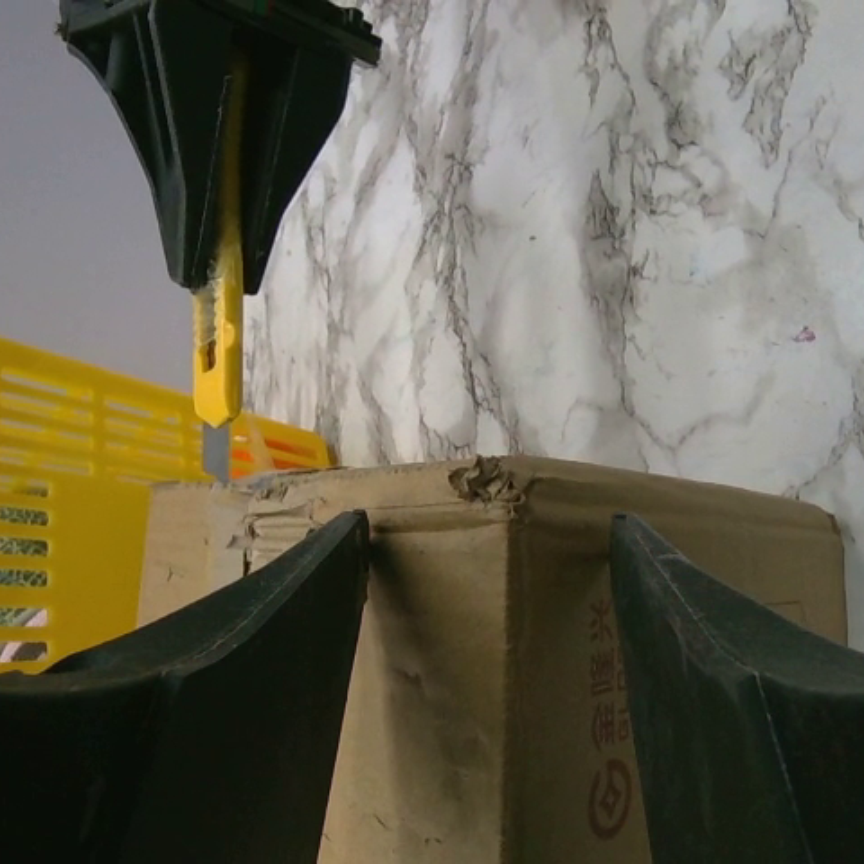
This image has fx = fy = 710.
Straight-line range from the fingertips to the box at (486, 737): 4cm.
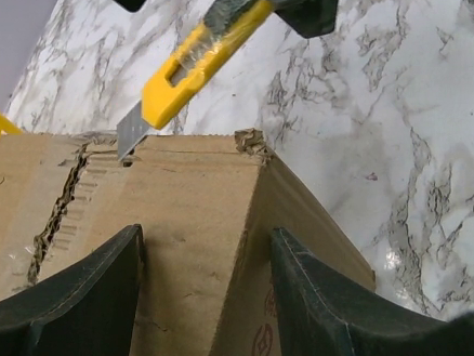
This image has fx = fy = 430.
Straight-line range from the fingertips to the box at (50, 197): 9cm.
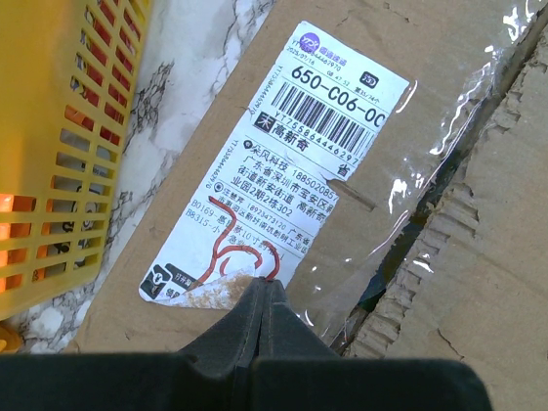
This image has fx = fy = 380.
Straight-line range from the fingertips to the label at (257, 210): 3cm.
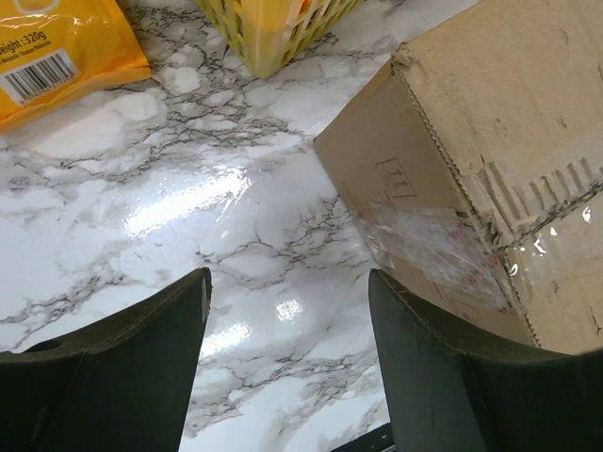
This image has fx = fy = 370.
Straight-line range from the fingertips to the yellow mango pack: 22cm.
